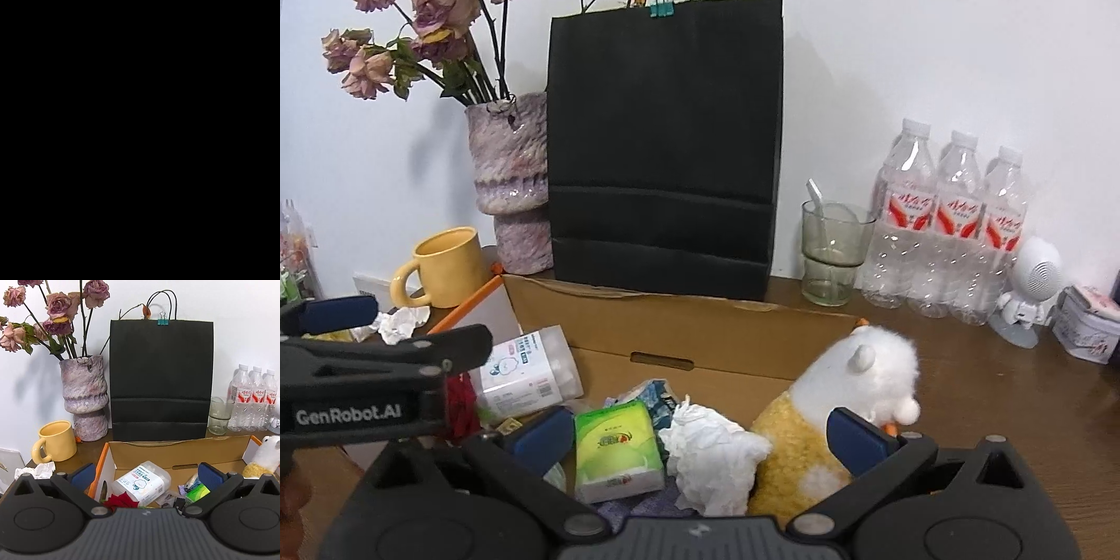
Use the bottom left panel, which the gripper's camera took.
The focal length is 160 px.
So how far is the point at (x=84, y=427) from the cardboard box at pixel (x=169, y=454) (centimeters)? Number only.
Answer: 25.9
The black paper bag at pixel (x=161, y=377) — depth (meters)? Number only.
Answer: 0.381
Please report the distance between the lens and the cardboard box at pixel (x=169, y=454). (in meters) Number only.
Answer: 0.330
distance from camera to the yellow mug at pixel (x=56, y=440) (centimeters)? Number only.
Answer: 35.3
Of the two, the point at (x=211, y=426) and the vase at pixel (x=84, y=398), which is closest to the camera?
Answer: vase at pixel (x=84, y=398)
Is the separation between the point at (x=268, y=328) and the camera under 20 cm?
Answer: No.
